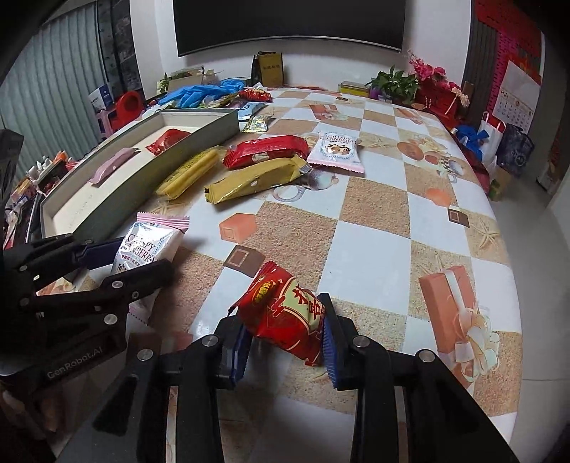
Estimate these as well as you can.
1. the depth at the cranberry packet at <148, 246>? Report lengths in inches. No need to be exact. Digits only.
5
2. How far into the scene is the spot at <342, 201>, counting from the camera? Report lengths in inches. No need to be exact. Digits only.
7
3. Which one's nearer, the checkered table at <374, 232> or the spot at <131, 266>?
spot at <131, 266>
